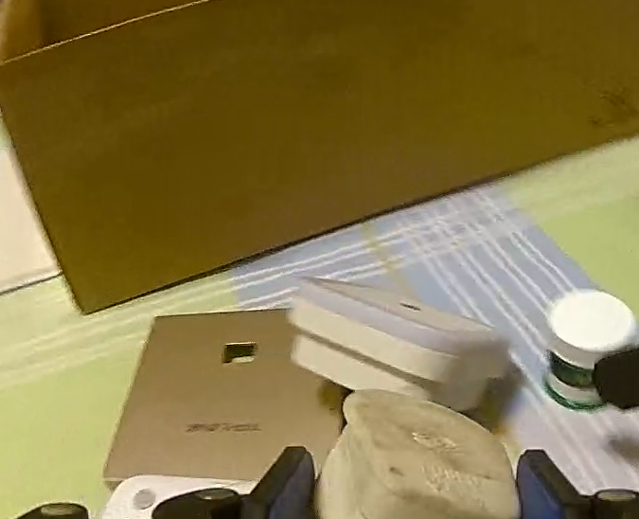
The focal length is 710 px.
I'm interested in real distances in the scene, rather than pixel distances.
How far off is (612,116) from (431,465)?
0.954 feet

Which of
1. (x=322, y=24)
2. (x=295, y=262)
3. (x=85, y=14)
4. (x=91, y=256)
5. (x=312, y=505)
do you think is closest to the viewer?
(x=312, y=505)

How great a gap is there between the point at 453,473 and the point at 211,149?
0.19 m

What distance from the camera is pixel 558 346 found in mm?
227

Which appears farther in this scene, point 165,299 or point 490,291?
point 165,299

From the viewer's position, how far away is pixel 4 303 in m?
0.34

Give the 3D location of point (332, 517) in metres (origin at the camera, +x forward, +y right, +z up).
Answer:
(0.141, 0.002, -0.054)

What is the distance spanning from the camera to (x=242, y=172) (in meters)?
0.31

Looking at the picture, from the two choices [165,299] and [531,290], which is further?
[165,299]

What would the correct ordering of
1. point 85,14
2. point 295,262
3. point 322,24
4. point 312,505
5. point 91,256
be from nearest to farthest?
1. point 312,505
2. point 322,24
3. point 91,256
4. point 295,262
5. point 85,14

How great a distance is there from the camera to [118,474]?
23.6 cm

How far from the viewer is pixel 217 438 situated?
9.59 inches

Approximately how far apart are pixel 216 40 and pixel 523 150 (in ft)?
0.58

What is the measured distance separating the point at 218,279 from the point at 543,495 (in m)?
0.23

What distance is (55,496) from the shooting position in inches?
9.49

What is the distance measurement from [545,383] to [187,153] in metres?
0.17

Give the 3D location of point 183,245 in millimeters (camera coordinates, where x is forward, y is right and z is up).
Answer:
(318, -62, 7)

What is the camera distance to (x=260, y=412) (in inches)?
9.88

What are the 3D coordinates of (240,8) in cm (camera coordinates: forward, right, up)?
(26.3, -3.2, 9.7)

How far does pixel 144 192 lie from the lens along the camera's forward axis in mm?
295

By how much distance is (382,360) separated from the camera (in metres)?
0.21

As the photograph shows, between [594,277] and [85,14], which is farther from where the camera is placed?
[85,14]

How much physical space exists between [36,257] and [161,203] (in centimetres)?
11.2
